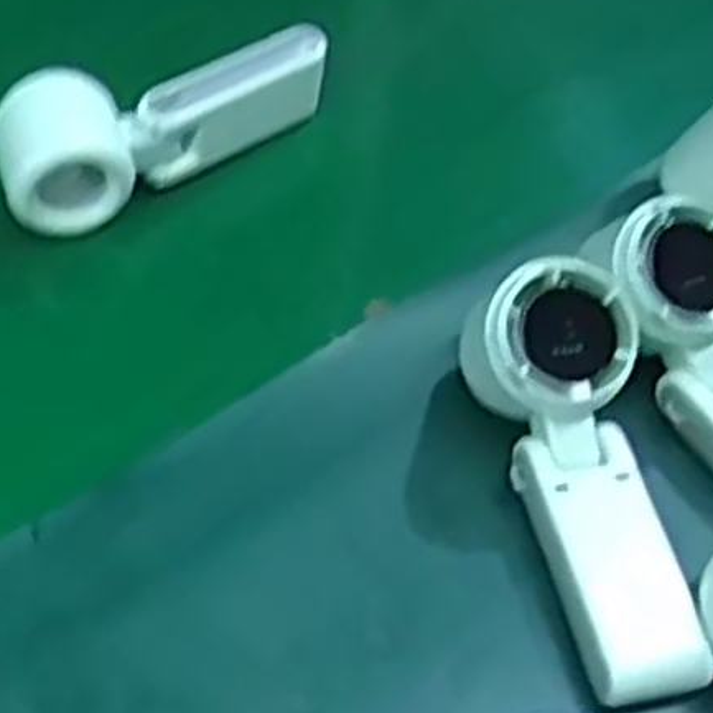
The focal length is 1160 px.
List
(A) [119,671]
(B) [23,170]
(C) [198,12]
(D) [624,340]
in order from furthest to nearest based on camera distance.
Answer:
(C) [198,12]
(B) [23,170]
(D) [624,340]
(A) [119,671]

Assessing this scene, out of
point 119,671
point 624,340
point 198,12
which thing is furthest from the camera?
point 198,12

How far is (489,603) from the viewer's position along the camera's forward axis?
0.43 m

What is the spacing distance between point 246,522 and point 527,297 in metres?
0.14

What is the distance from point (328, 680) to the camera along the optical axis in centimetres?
42.0

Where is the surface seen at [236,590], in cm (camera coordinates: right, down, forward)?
(-4.5, 8.8, 43.2)

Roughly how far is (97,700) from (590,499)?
19.5 cm

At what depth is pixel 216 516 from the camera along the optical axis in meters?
0.45

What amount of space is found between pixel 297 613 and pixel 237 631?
23 millimetres

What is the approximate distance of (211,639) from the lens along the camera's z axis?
0.42 m

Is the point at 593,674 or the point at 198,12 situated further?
the point at 198,12

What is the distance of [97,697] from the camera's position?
39.9 centimetres

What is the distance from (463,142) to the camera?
1187 mm

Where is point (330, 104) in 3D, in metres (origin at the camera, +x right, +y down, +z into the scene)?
(-0.028, -0.262, 1.220)

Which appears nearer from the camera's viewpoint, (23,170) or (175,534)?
(175,534)

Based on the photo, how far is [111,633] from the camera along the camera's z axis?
1.361 feet

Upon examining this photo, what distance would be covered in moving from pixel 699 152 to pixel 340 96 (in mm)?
733

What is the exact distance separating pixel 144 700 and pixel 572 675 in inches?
6.04

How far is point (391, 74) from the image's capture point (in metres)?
1.15

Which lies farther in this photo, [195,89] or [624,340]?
[195,89]

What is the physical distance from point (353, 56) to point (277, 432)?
30.05 inches

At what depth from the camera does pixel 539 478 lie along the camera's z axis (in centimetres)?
45.0

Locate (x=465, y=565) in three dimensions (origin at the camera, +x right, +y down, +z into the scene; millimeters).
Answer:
(41, 79, 442)
